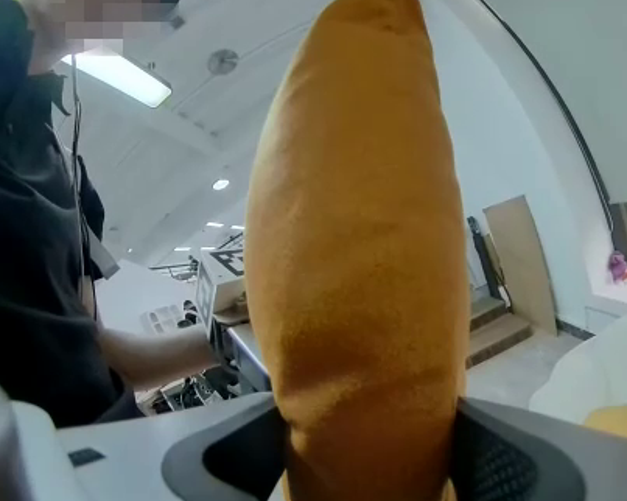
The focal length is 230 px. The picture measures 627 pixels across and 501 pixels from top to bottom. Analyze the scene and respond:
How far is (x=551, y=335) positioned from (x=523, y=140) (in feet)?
4.35

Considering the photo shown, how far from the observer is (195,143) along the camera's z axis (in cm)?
223.5

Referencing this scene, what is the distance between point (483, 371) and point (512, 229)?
1062mm

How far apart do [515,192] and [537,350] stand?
109.4 centimetres

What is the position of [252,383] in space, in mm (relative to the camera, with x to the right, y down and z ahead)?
(-53, 105, 175)

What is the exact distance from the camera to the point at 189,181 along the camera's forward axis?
2698 mm

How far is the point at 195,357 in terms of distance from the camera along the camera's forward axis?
26.9 centimetres

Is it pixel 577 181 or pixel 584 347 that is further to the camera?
pixel 577 181

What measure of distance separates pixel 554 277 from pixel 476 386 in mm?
891

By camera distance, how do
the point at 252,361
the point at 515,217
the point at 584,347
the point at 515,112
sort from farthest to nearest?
the point at 515,217
the point at 515,112
the point at 584,347
the point at 252,361

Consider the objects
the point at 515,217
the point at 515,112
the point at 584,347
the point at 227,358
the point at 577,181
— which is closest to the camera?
the point at 227,358

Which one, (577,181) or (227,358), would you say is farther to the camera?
(577,181)

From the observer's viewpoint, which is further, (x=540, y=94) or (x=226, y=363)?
(x=540, y=94)

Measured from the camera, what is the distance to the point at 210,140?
8.058 feet

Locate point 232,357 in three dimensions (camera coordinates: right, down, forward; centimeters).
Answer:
(-8.0, 9.7, 21.0)

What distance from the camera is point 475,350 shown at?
1336 mm

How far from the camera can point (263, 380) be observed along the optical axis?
0.15 metres

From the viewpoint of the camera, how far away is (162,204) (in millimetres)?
2833

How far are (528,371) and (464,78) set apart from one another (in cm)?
192.8

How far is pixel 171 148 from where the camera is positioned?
91.92 inches

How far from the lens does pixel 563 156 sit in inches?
28.88

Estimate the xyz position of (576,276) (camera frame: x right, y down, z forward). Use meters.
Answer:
(1.413, 0.089, 0.781)

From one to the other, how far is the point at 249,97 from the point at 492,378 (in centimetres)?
314.7
